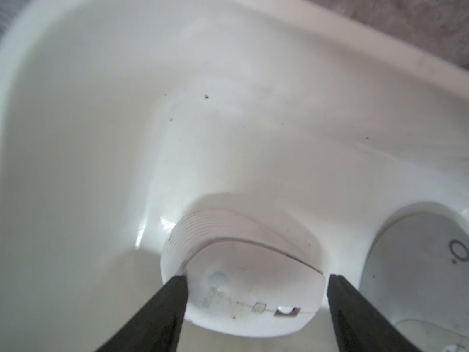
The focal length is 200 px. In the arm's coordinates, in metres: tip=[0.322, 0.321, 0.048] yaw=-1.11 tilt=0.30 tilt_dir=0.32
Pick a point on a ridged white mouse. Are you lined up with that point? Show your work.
Ridged white mouse: pixel (248, 252)
Going straight down, the gripper lands at: (260, 279)
Error right in the picture ≈ -0.006 m
Error up in the picture ≈ 0.011 m
Picture right, in the arm's axes = (cos(yaw), sin(yaw)) = (cos(-1.11), sin(-1.11)) = (0.445, -0.896)
Picture up, in the arm's axes = (-sin(yaw), cos(yaw)) = (0.896, 0.445)
Move = error right × picture right + error up × picture up = -0.006 × (0.445, -0.896) + 0.011 × (0.896, 0.445) = (0.007, 0.010) m
Target = tip + move = (0.322, 0.321) + (0.007, 0.010) = (0.329, 0.331) m
Length of the move = √(0.007² + 0.010²) = 0.012 m
Lined up (within 0.02 m)? 0.012 < 0.02, so yes
